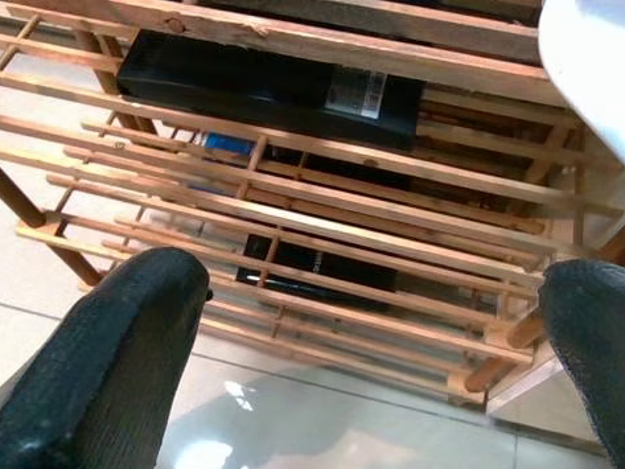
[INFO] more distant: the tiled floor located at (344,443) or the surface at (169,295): tiled floor located at (344,443)
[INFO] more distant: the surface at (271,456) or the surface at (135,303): surface at (271,456)
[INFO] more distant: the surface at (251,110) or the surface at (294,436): surface at (294,436)
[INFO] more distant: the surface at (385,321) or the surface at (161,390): surface at (385,321)
